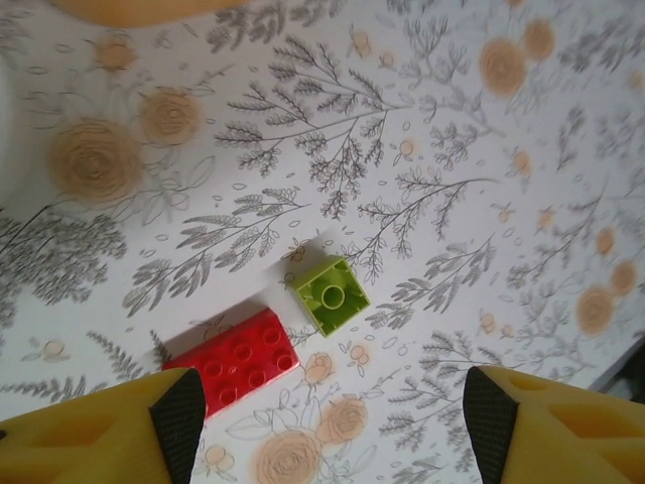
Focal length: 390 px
Prompt: With the camera's leftward direction counted as positive, is the sideways correction the gripper needs to line up with the long red brick near <234, 361> positive or negative?
a) positive b) negative
Response: a)

Prompt: To push the small square green brick near <333, 294> toward the long red brick near <234, 361>, which side of the small square green brick near <333, 294> does my hand go on, right or left, from the camera's view?
a) left b) right
Response: b)

